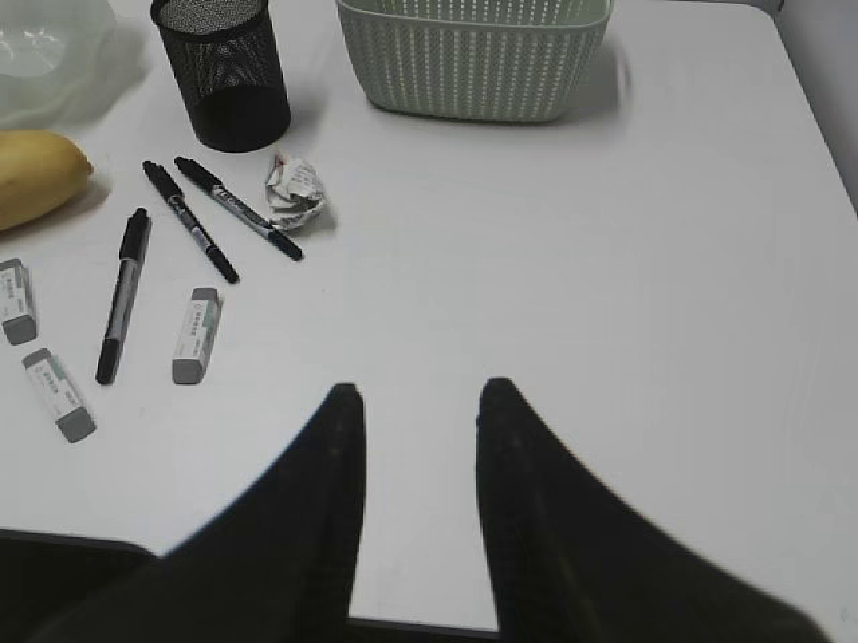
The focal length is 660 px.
Q1. From the wrist camera's point of view, how high or low is the pale grey-green basket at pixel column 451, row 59 relative to the gripper's aim? [centimeters] Leave out the unit. Positive means down.
A1. -3.3

Q2. From the wrist camera's point of view, how high or low is the pen holder at pixel column 219, row 40 relative to the gripper's aim? [centimeters] Leave out the unit. Count down as positive.
A2. -4.7

Q3. how far is the eraser at pixel column 195, row 344 off the gripper centerline, left or right? [centimeters] Leave out the unit. Count right as positive.
A3. -12.7

Q4. What is the lateral distance, with direction, from the gripper tips to the pale grey-green basket? [centimeters] Leave out the unit. Positive means right.
A4. 2.6

Q5. how much further does the gripper need to advance to be level with the pen holder at pixel column 219, row 40
[centimeters] Leave out the unit.
A5. 36.8

Q6. Does the TCP fall short of the eraser at pixel column 195, row 344 after 60 centimetres along its heading?
A6. No.

Q7. Approach-axis distance from fingertips to the pale grey-green basket, please. [centimeters] Leave out the unit.
A7. 39.4

